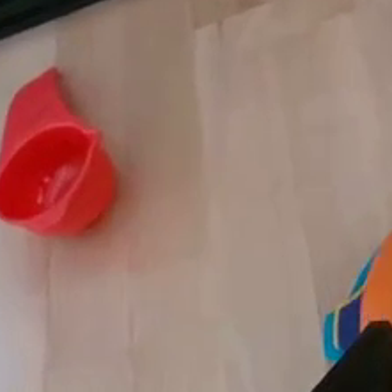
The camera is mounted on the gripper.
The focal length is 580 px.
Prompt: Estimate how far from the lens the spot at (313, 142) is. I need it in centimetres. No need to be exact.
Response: Somewhere near 28 cm.

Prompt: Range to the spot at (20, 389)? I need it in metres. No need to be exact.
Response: It's about 0.31 m away.

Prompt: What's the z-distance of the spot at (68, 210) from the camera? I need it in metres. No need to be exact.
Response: 0.31 m, roughly.

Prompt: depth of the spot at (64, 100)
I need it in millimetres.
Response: Depth: 349 mm.

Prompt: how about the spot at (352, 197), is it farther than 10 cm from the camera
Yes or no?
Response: yes

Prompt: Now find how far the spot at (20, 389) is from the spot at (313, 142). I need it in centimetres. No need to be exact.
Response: roughly 19 cm

